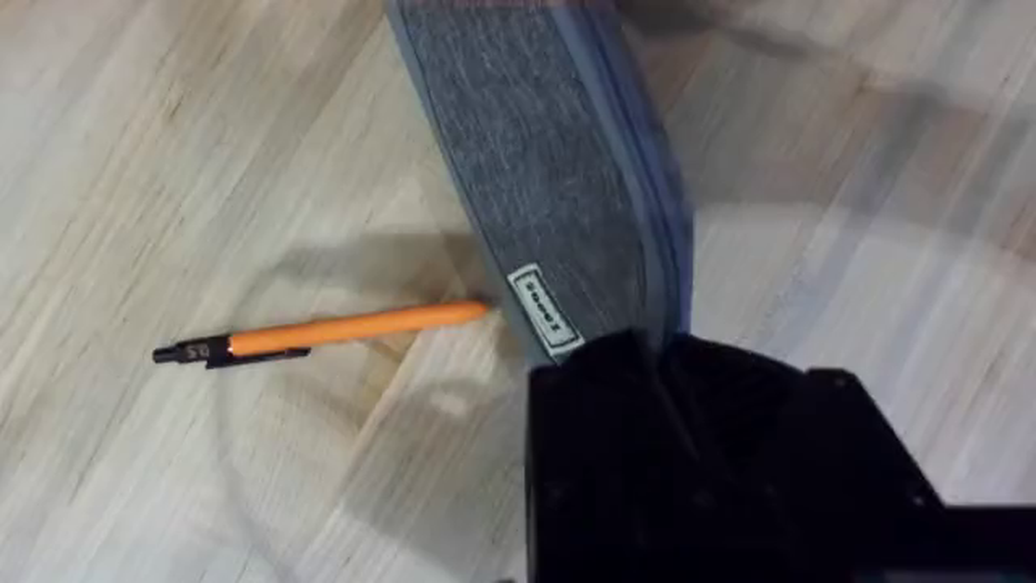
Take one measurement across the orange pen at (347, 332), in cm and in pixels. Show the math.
Actual span ~ 14.5 cm
Endpoints: (154, 361), (485, 313)
Apparent span = sqrt((485 - 154)**2 + (361 - 313)**2) = 334 px
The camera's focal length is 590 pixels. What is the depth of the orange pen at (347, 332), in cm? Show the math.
Depth = focal length * actual span / apparent span = 590 * 14.5 / 334 = 25.6 cm
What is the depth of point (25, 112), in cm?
26.1
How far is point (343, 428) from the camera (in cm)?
26.7
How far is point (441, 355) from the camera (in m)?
0.27
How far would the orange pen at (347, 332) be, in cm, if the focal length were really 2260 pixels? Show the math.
Depth = focal length * actual span / apparent span = 2260 * 14.5 / 334 = 98.1 cm
